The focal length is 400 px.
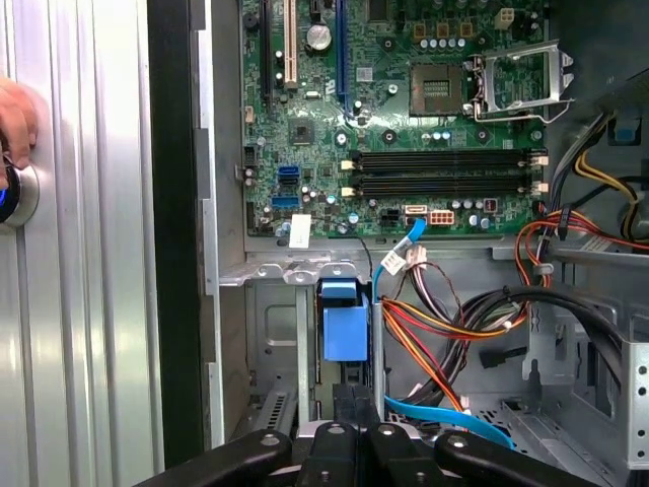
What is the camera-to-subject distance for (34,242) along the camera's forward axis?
0.360 meters

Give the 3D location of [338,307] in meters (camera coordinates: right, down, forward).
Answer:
(0.007, 0.028, 0.194)

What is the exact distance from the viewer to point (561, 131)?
13.03 inches

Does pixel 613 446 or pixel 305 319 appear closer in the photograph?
pixel 305 319

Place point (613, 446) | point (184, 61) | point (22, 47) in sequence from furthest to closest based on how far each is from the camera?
point (22, 47)
point (613, 446)
point (184, 61)

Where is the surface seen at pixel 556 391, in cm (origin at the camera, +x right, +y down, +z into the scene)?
(18.2, 11.2, 31.2)

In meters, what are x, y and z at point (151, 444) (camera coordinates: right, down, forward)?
(-0.160, 0.181, 0.366)

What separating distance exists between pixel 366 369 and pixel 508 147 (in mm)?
227

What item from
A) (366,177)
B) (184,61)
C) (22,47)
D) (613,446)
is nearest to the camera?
(184,61)

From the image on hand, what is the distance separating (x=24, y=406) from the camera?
366 mm

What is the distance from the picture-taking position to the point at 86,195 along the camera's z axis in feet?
1.168

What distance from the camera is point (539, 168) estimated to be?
31.0 centimetres

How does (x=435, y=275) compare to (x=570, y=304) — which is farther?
(x=435, y=275)

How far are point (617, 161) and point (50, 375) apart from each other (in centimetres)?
53.1

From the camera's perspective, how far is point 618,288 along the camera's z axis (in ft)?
0.786

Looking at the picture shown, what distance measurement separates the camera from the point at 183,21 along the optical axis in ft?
0.569

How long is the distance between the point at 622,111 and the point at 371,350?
277 millimetres

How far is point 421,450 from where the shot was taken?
10.5 centimetres

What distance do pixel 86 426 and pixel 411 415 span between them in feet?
1.000

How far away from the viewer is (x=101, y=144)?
353 mm

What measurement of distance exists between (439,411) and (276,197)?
0.196 metres

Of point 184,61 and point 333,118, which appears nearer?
point 184,61

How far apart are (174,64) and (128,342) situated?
274 mm
